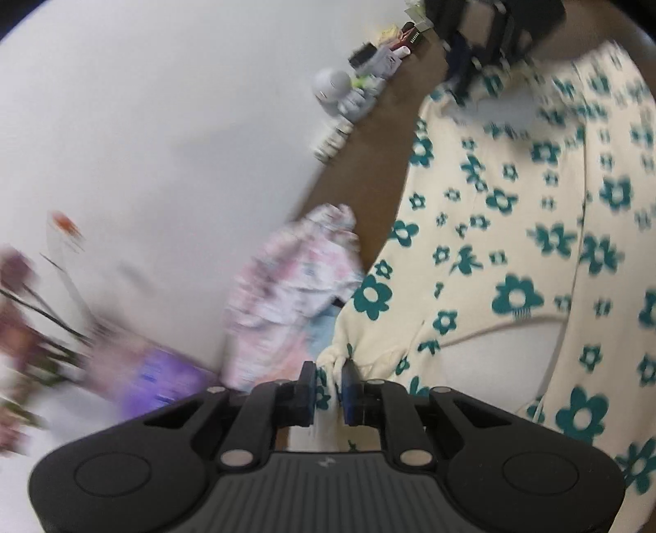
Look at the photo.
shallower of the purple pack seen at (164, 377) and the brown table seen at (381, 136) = the purple pack
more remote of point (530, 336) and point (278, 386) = point (530, 336)
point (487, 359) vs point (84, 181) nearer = point (487, 359)
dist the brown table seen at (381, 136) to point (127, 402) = 55.2 centimeters
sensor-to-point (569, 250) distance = 15.0 centimeters
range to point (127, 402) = 32.1 centimeters
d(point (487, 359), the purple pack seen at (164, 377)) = 34.8 centimeters
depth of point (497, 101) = 20.8 centimeters
